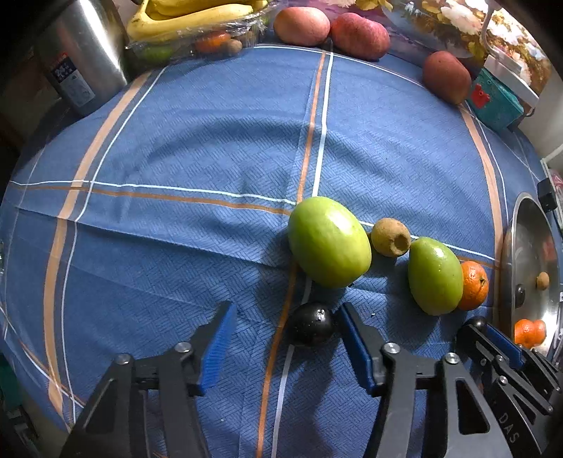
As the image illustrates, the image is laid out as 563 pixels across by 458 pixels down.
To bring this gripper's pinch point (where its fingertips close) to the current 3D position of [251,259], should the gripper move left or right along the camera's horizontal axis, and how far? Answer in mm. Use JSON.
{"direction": "left", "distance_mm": 19}

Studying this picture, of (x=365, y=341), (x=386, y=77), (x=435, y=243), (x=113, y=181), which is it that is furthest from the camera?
(x=386, y=77)

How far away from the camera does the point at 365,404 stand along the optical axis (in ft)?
0.354

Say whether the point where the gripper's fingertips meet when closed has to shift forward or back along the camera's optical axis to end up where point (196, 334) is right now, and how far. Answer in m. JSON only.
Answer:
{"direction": "back", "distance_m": 0.048}

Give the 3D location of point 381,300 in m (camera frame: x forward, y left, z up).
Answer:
(0.122, -0.060, -0.033)

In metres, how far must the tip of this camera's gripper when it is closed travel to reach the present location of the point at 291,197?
0.067

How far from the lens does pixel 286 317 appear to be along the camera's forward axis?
0.390 ft

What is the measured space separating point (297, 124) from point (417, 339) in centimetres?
17.6

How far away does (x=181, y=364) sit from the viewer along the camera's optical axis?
0.206 ft

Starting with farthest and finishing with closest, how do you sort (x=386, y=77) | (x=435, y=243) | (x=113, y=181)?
(x=386, y=77)
(x=113, y=181)
(x=435, y=243)

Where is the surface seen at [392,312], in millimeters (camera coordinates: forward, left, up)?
(121, -68, -41)

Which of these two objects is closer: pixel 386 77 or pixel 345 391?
pixel 345 391

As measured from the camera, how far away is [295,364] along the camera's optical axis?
0.373 feet

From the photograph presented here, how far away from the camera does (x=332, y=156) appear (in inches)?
5.68

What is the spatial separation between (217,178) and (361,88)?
6.60 inches

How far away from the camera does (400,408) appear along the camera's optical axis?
4.3 centimetres

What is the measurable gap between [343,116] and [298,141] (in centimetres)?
5.3

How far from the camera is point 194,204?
130 mm

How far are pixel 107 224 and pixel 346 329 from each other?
0.178 meters

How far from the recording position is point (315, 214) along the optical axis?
3.96 inches

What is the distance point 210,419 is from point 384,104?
29.3 centimetres

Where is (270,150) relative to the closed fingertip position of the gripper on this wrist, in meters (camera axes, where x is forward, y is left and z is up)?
(0.012, 0.010, 0.104)

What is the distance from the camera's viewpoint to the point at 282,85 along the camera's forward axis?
159 mm

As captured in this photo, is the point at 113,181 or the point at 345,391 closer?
the point at 345,391

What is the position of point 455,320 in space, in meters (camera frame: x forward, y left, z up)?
(0.121, -0.132, -0.056)

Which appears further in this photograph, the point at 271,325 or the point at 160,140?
the point at 160,140

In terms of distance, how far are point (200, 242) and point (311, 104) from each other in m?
0.144
